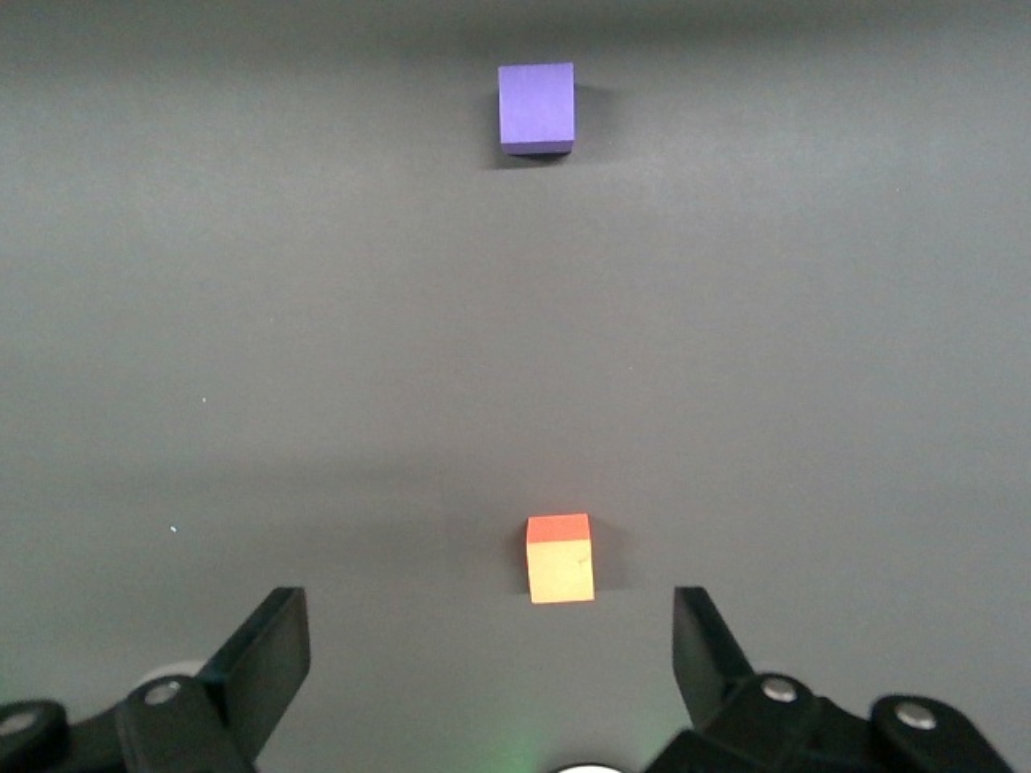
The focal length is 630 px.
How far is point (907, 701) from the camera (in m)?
0.10
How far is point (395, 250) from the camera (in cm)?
59.6
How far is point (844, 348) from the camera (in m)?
0.60
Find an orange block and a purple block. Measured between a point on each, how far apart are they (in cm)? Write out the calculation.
Orange block: at (559, 561), depth ≈ 59.1 cm
Purple block: at (535, 107), depth ≈ 51.1 cm
Gap across the image ≈ 39.6 cm
Depth gap = 59.1 − 51.1 = 8.0 cm
Distance = √(gap across the image² + depth gap²) = √(39.6² + 8.0²) = 40.4 cm
